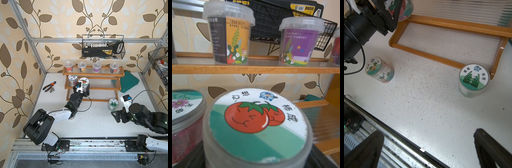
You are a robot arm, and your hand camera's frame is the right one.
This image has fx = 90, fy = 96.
The carrot-printed lid at (378, 68) sits 36.3 centimeters from the gripper's fingertips.
